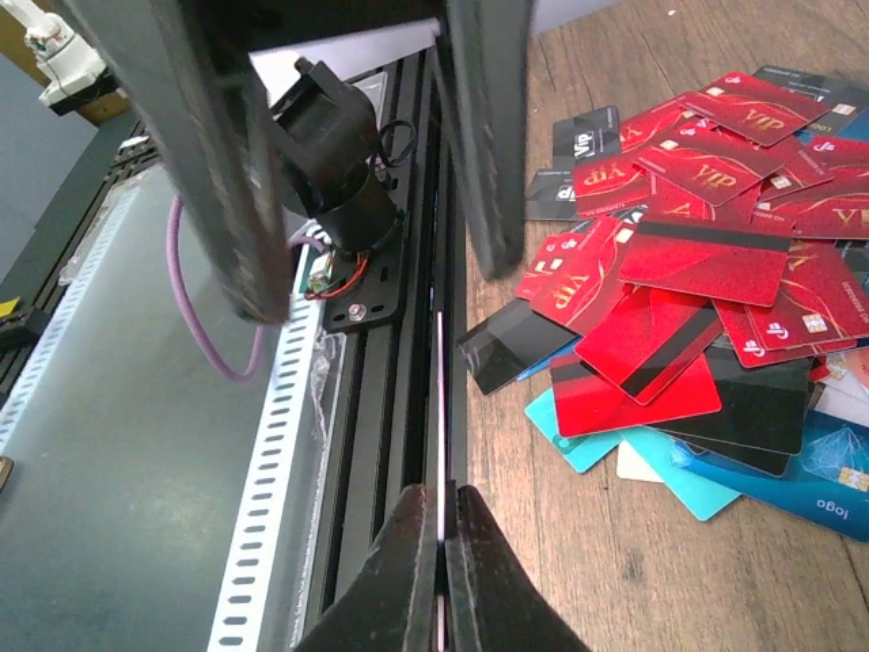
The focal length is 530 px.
1. The blue card at (704, 496) or the thin credit card at (656, 332): which one is nearer the camera? Tell me briefly.
The blue card, it seems.
2. How broad is the thin credit card at (656, 332), in centimetres? Tell me briefly.
My estimate is 7.2cm.
